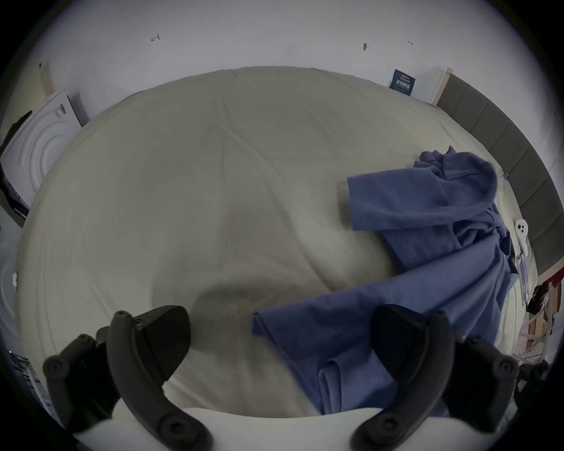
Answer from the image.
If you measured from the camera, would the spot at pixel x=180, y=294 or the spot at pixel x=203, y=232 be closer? the spot at pixel x=180, y=294
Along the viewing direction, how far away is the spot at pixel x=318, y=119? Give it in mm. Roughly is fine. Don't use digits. two hundred twelve millimetres
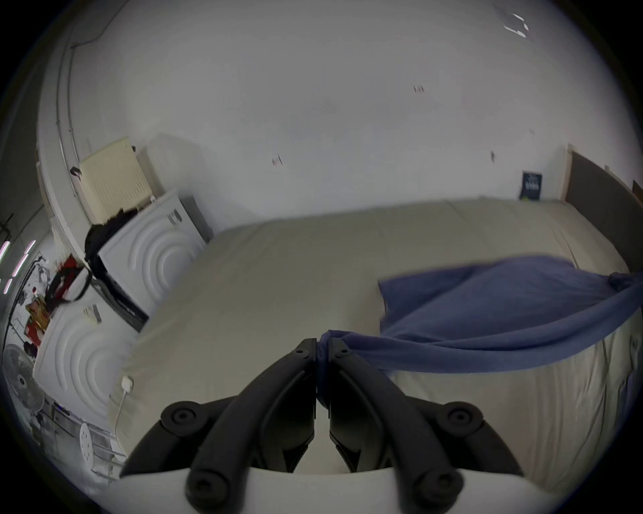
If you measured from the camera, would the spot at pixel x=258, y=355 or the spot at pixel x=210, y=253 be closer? the spot at pixel x=258, y=355
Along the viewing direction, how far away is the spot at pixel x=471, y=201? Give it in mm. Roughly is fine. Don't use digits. six hundred sixteen millimetres
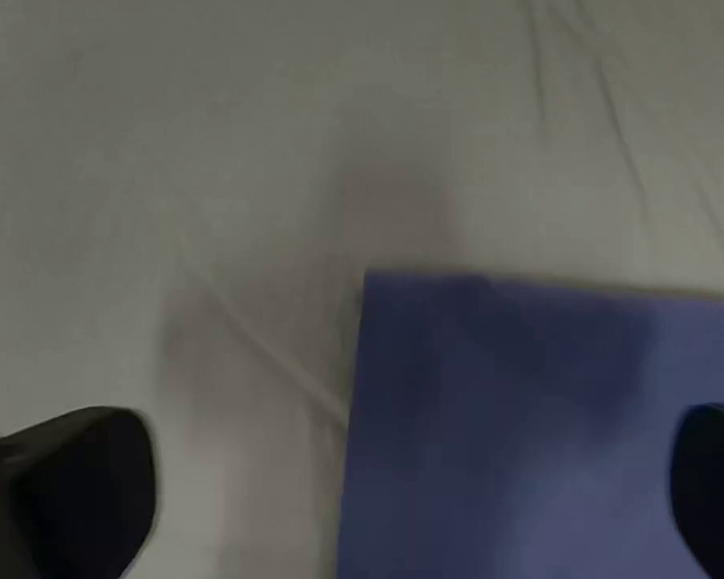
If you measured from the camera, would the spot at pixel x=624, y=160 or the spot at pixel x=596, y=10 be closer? the spot at pixel x=624, y=160
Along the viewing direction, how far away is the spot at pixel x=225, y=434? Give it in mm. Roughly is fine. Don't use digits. one hundred forty-two millimetres
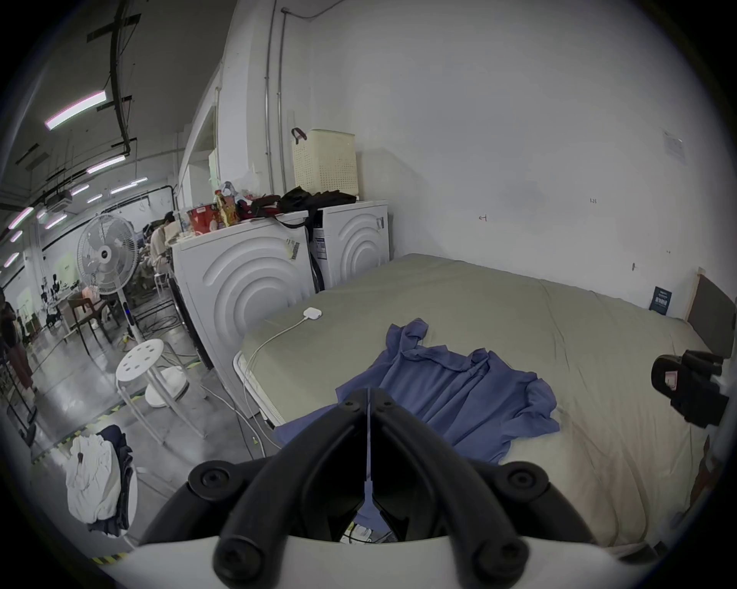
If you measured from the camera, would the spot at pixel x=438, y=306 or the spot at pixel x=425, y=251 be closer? the spot at pixel x=438, y=306
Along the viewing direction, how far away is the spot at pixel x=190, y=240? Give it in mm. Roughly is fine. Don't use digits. five hundred thirty-five millimetres
